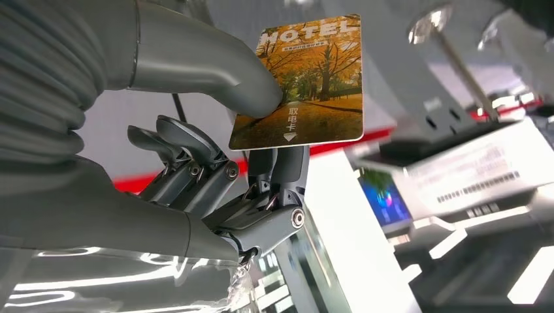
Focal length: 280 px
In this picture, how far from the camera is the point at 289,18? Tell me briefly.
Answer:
The depth of the point at 289,18 is 1.494 meters.
